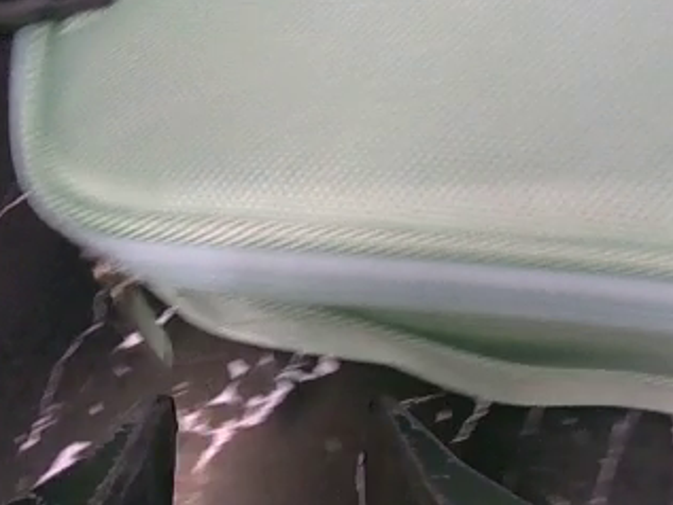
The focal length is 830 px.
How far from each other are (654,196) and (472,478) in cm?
7.1

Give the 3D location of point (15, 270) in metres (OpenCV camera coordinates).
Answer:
(-0.105, 0.006, 0.267)

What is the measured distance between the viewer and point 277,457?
23.6cm

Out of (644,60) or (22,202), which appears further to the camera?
(22,202)

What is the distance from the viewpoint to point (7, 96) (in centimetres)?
28.9

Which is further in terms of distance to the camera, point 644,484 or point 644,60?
point 644,484

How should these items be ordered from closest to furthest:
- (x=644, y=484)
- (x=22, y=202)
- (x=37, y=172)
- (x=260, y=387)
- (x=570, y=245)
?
(x=570, y=245), (x=37, y=172), (x=644, y=484), (x=260, y=387), (x=22, y=202)

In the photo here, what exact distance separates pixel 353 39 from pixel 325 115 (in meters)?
0.018

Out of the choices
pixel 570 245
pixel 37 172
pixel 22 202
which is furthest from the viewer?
pixel 22 202

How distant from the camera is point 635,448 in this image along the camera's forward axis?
0.223 meters

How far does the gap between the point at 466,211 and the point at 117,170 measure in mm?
70

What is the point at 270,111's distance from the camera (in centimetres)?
16.7

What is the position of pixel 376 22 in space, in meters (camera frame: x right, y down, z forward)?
(0.008, -0.046, 0.171)

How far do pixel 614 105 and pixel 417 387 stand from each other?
0.106m

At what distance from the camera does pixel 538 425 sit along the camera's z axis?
22.9cm

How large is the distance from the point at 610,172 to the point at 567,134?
0.41 inches

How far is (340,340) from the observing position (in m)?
0.232

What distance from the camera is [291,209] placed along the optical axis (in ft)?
0.519

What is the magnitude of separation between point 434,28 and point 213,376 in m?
0.125

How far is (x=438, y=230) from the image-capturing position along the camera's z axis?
152 mm

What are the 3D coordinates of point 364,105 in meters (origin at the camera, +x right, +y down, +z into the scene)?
(0.005, -0.028, 0.164)

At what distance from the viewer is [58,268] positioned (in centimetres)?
26.5

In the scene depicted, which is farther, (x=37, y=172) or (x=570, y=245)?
(x=37, y=172)
